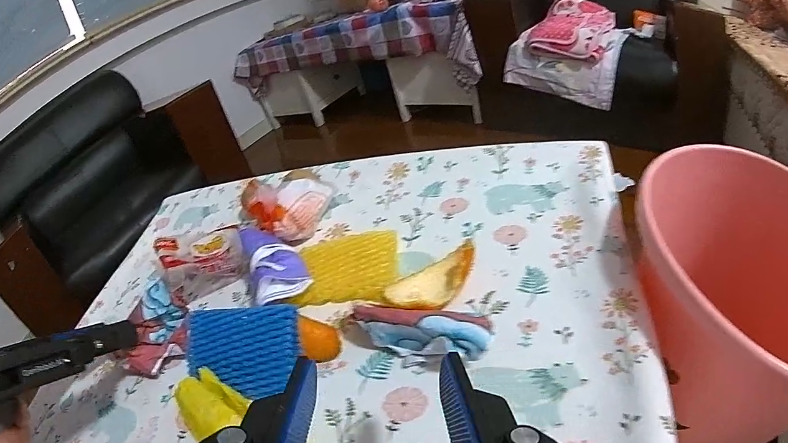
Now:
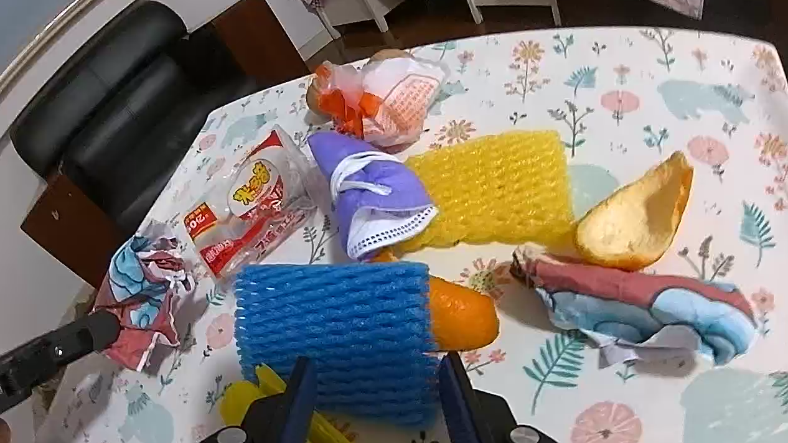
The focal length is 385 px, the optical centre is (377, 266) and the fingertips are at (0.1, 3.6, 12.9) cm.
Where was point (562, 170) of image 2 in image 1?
[393, 256]
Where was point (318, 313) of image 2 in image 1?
[236, 336]
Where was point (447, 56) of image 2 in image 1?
[342, 174]
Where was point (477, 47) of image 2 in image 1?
[363, 167]
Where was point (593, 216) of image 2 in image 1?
[403, 282]
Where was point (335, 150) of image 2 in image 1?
[255, 241]
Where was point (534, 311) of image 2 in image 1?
[365, 338]
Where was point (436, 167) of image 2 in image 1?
[316, 255]
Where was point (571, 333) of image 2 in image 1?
[385, 349]
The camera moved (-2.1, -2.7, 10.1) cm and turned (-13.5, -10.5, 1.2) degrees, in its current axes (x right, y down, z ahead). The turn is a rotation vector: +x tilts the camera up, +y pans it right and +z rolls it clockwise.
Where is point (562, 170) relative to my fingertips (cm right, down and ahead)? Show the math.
Match in image 1: (393, 256)
Lens distortion: too large to triangulate
Depth by eye ≈ 14.4 cm
Right of the camera ≈ 7.8 cm
Down from the camera ≈ -4.0 cm
Offset = (right, down, depth) - fingertips = (7.8, -4.0, 14.4) - (0.1, 3.6, 12.9) = (7.7, -7.6, 1.5) cm
Between the fingers? no
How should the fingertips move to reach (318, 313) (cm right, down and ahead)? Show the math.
Match in image 1: (236, 336)
Lens distortion: too large to triangulate
Depth by eye ≈ 13.1 cm
Right of the camera = (x - centre x) · depth / focal length = (318 - 377) · 13.1 / 385 = -2.0 cm
Down from the camera = (y - centre y) · depth / focal length = (313 - 266) · 13.1 / 385 = 1.6 cm
Offset = (right, down, depth) - fingertips = (-2.0, 1.6, 13.1) - (0.1, 3.6, 12.9) = (-2.1, -2.0, 0.2) cm
Between the fingers? no
